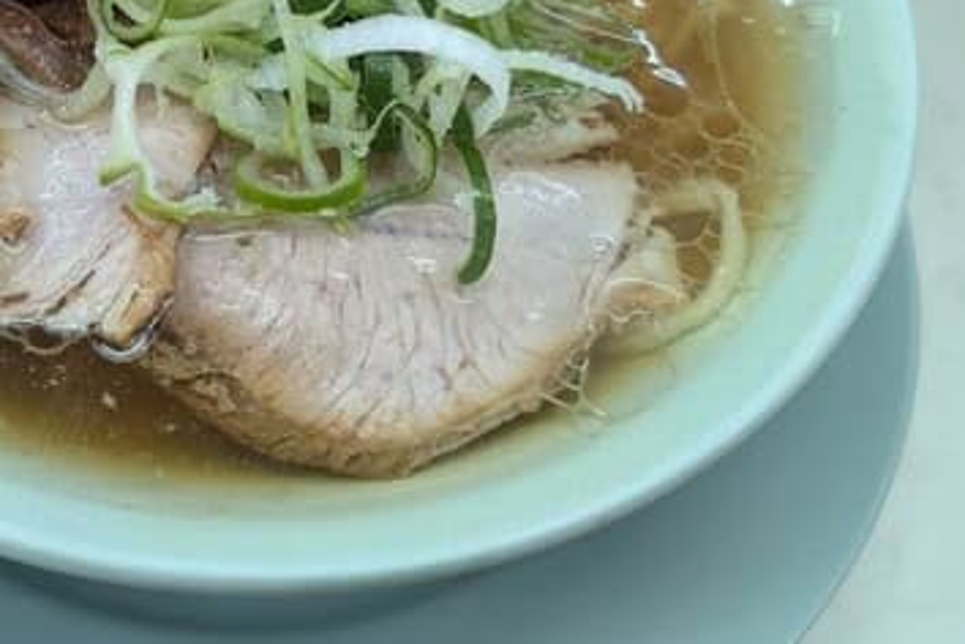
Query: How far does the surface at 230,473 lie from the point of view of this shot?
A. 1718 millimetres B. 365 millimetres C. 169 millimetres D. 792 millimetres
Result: B.
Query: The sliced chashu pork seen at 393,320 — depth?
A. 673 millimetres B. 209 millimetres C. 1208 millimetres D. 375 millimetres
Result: D.
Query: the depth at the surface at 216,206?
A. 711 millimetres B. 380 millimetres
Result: B.
